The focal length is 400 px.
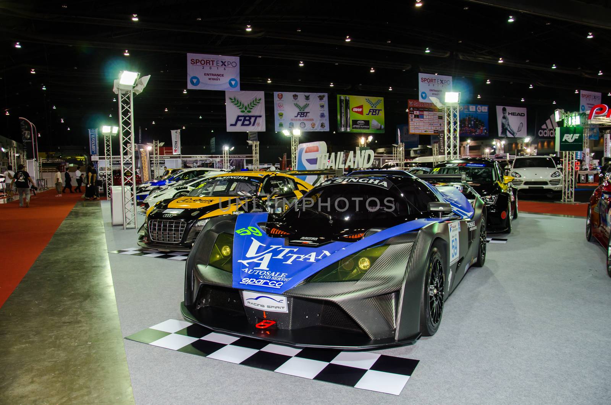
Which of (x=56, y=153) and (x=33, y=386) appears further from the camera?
(x=56, y=153)

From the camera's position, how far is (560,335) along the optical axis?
294 centimetres

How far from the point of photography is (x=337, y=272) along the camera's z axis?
258 centimetres

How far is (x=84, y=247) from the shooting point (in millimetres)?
7035

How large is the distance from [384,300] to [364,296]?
0.14 m

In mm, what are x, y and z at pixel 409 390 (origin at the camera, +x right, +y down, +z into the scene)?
(574, 1039, 2236)

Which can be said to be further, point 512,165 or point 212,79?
point 512,165

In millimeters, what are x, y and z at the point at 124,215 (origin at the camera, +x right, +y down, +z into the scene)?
(-4138, 292, 9227)

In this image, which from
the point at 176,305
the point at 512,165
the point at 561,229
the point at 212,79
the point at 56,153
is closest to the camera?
the point at 176,305

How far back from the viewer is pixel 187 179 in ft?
42.8

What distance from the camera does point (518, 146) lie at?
118 ft

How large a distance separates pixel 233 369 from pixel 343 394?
0.72 meters

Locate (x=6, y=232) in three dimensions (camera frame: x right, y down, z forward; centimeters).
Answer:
(-641, 65, 866)

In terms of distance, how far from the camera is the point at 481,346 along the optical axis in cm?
278

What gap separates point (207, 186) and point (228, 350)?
189 inches

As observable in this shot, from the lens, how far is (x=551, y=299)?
12.4ft

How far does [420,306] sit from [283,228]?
4.26 feet

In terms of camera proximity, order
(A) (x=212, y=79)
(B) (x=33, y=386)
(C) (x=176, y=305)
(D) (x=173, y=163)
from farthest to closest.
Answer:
(D) (x=173, y=163) > (A) (x=212, y=79) > (C) (x=176, y=305) > (B) (x=33, y=386)

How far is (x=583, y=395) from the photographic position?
2.14 meters

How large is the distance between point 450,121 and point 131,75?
364 inches

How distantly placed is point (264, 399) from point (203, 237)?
1.48 meters

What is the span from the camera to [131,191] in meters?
10.0

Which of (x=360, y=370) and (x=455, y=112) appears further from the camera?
(x=455, y=112)
